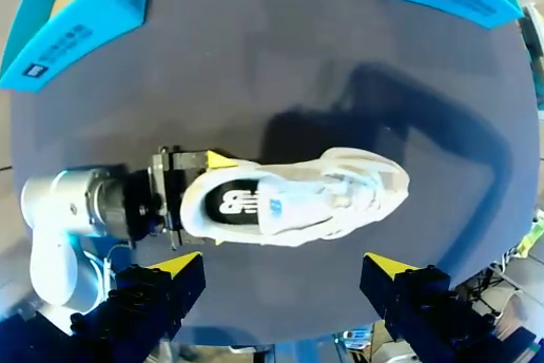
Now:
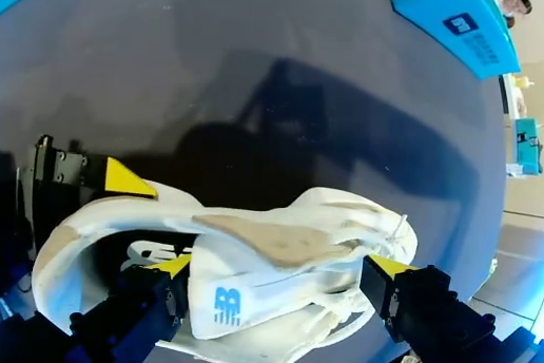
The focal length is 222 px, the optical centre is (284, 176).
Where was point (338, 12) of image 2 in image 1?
[330, 16]
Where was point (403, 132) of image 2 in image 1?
[401, 96]
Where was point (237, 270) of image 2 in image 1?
[279, 191]
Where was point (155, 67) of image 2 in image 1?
[218, 93]
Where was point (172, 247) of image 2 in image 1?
[249, 191]
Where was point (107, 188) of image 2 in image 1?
[210, 166]
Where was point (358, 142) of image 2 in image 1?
[362, 112]
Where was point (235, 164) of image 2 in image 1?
[280, 140]
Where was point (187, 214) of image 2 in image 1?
[251, 169]
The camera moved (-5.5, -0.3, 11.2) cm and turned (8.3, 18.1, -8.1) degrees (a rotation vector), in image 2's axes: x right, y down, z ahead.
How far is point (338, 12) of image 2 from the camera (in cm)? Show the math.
In image 1: (330, 16)
Lens distortion: too large to triangulate
Depth by eye ≈ 20.3 cm
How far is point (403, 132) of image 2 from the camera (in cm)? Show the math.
In image 1: (401, 96)
Lens distortion: too large to triangulate
Depth by eye ≈ 24.4 cm
